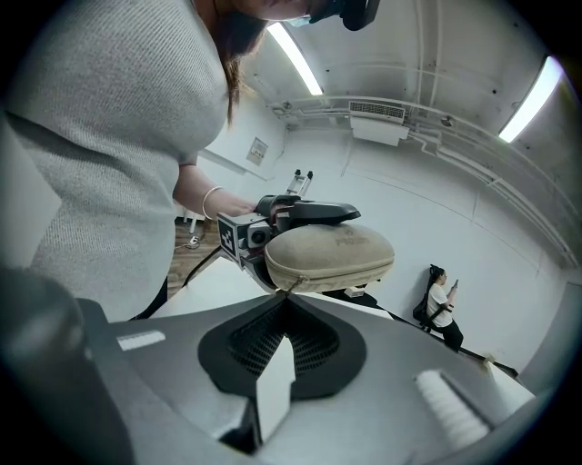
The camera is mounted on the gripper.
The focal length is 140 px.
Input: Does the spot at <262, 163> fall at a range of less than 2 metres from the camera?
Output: no
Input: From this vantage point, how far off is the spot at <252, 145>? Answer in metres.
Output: 2.636 metres
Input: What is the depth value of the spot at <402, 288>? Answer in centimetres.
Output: 171.7 centimetres
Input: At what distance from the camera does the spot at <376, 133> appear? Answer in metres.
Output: 1.792 metres
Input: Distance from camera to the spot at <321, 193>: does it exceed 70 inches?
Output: yes
